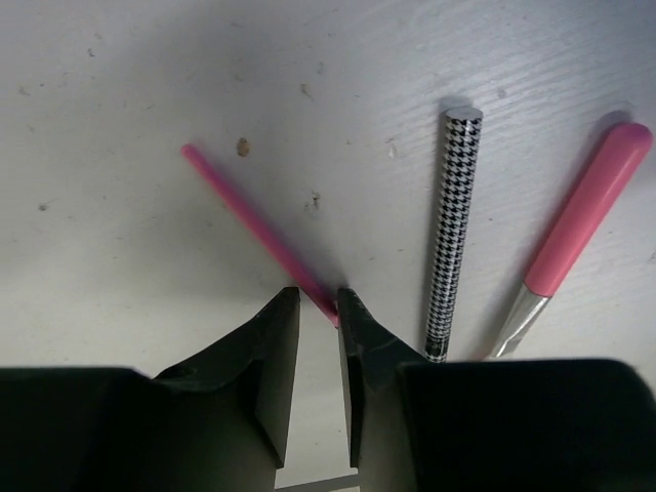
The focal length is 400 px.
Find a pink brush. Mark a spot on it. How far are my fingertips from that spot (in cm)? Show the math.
Where the fingertips would meet: pixel (315, 295), depth: about 14.9 cm
Pink brush: pixel (625, 148), depth: about 10.6 cm
Ahead = object depth - fingertip depth = 10.6 - 14.9 = -4.3 cm
Right of the fingertips: about 8.5 cm
Down from the fingertips: about -4.4 cm
Straight-line distance = sqrt(ahead^2 + right^2 + down^2) = sqrt((-4.3)^2 + 8.5^2 + (-4.4)^2) = 10.5 cm
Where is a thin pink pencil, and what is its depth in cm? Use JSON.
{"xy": [240, 207], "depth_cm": 12.3}
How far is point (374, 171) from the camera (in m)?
0.12
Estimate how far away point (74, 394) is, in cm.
3.3
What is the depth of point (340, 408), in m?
0.20
